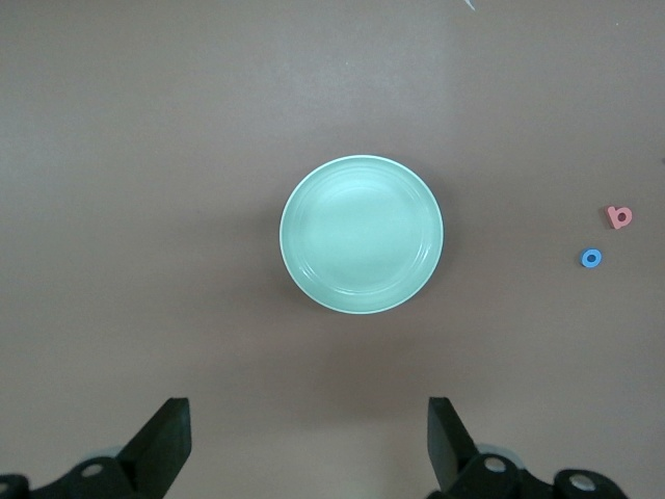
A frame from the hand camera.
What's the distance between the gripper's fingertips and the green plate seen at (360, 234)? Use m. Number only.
0.358
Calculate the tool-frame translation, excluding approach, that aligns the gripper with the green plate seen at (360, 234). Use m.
0.040 right, then 0.056 up
